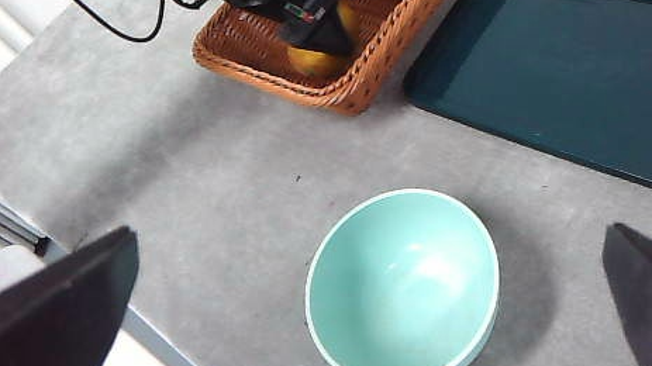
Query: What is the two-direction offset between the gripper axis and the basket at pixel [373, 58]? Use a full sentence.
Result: To center the basket at pixel [373, 58] on the tool axis, the gripper moves 0.3 cm right and 7.9 cm down.
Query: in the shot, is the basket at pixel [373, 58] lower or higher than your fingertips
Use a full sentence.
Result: The basket at pixel [373, 58] is higher in the shot.
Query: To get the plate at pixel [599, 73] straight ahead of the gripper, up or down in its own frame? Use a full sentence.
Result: In the tool frame, pointing straight at the plate at pixel [599, 73] requires the gripper to move down.
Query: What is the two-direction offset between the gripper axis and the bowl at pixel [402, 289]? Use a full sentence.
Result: For a straight-on approach to the bowl at pixel [402, 289], shift the end effector 2.1 cm right and 20.5 cm down.
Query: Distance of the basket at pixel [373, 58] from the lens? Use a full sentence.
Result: The distance between the lens and the basket at pixel [373, 58] is 48.4 cm.
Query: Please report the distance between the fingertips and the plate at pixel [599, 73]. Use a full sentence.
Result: The plate at pixel [599, 73] lies roughly 39.2 cm from the fingertips.
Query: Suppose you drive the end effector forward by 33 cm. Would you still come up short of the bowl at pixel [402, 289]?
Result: No.
